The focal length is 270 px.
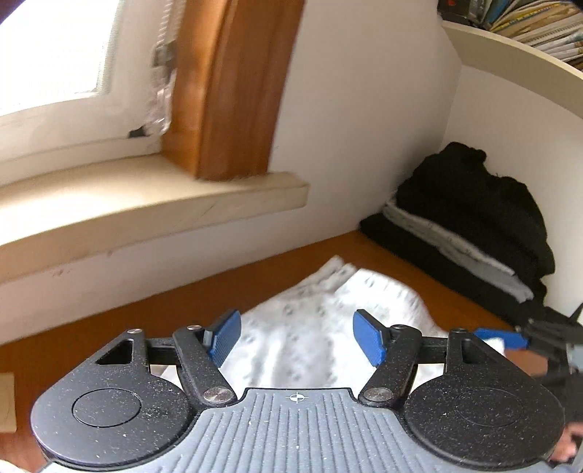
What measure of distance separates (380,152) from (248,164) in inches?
10.65

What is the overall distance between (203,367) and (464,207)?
1.623ft

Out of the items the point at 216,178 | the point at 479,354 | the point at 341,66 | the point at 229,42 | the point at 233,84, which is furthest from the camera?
the point at 341,66

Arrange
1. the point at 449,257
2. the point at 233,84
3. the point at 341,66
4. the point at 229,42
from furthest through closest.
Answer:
the point at 449,257 → the point at 341,66 → the point at 233,84 → the point at 229,42

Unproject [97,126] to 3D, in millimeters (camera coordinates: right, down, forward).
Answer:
(-207, -124, 202)

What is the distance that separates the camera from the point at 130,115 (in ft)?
0.733

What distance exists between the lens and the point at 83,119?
0.608 feet

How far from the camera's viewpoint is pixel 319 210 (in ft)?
1.244

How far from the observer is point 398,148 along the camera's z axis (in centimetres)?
46.0

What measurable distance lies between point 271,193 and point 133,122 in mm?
176

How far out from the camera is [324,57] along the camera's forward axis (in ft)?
0.793

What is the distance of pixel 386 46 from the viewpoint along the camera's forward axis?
0.296m

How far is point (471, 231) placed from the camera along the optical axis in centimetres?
41.8

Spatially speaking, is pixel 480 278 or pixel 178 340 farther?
pixel 480 278

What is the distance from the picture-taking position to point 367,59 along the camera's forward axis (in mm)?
285

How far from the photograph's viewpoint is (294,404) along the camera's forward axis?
2.28 inches

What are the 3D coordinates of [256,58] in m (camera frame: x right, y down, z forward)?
(-0.034, -0.158, 0.185)

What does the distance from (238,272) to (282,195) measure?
4.39 inches

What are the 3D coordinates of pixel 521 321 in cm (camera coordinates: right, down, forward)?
(35.2, 11.8, 30.5)

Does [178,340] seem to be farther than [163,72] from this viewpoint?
No

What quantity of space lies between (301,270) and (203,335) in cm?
25.2

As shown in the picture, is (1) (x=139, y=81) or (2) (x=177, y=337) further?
(1) (x=139, y=81)

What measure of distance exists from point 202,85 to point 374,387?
0.755ft
